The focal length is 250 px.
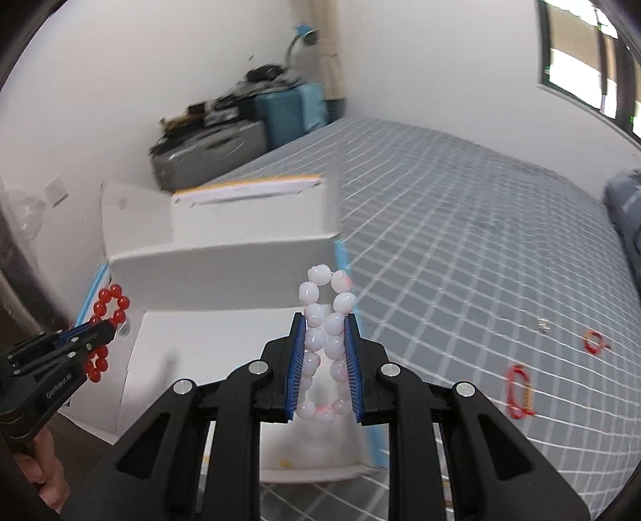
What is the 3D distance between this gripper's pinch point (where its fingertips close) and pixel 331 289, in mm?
21

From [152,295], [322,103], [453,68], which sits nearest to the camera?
[152,295]

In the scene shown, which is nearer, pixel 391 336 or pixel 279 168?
pixel 391 336

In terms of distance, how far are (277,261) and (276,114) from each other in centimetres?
87.5

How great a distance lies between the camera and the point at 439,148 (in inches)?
33.33

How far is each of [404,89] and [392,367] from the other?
1.235 meters

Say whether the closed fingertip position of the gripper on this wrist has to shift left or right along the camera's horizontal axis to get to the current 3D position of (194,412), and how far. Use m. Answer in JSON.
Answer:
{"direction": "left", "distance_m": 0.041}

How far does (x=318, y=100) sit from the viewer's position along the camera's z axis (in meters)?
1.009

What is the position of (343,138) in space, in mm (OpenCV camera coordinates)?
(68, -519, 950)

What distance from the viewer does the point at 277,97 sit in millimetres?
849

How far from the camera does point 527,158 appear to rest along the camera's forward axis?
0.745 metres

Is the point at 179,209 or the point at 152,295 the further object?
the point at 179,209

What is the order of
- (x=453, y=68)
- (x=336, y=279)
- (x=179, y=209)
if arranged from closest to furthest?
1. (x=336, y=279)
2. (x=179, y=209)
3. (x=453, y=68)

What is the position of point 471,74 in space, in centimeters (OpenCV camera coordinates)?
(61.2, -79.5, 68.9)

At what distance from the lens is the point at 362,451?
202 mm

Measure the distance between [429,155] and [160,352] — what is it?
0.981 metres

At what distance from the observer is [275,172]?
2.462 feet

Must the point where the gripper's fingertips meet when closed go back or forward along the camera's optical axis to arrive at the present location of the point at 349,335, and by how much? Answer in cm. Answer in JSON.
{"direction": "back", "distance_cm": 2.7}

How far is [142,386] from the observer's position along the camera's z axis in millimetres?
239

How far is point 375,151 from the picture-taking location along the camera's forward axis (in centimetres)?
85.3

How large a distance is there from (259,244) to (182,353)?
0.197 m

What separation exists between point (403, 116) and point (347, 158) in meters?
0.487

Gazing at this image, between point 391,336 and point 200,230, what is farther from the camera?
point 200,230

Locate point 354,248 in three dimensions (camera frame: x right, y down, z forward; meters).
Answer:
(0.049, -0.024, 0.451)

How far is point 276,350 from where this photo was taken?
8.9 centimetres

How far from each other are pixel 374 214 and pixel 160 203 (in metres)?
0.471

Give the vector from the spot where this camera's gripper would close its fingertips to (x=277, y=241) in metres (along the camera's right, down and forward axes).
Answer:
(-0.057, -0.059, 0.139)
